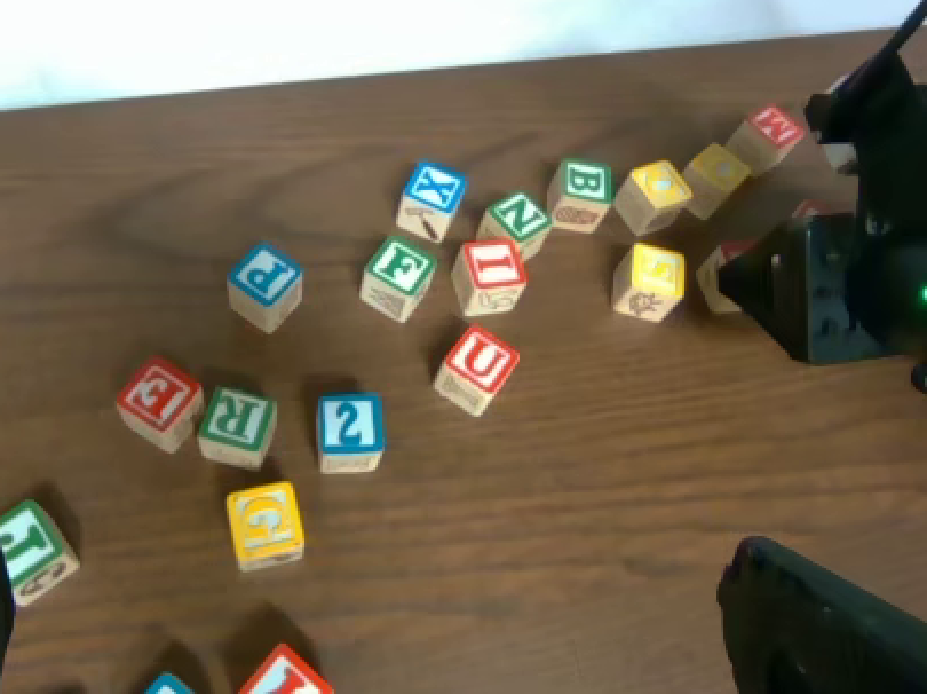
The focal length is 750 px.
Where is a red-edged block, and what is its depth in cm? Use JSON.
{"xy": [159, 401], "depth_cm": 35.1}
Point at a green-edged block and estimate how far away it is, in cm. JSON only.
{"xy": [241, 411], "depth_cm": 35.3}
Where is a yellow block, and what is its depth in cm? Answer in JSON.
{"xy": [658, 273], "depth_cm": 41.3}
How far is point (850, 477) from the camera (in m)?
0.401
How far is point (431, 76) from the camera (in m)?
0.513
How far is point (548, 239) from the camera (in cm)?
45.6
